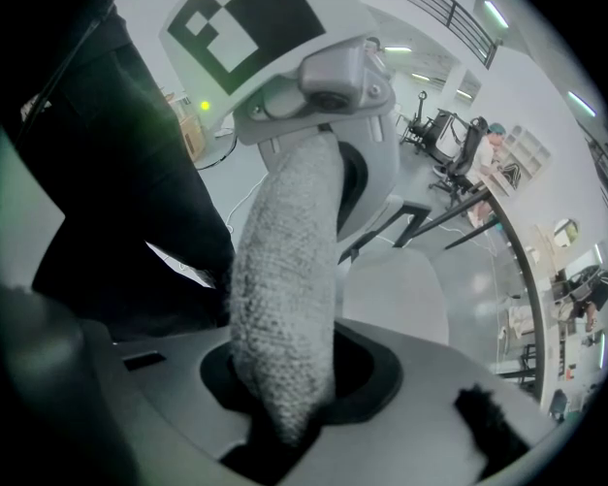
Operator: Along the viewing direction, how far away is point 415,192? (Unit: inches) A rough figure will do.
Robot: 58in
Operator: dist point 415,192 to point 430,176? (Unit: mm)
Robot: 826mm
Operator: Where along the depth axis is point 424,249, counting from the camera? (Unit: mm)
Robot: 1076mm
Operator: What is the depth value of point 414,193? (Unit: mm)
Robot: 1471mm
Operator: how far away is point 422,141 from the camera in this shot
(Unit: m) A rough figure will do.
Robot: 2.20m
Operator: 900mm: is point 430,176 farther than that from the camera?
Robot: Yes
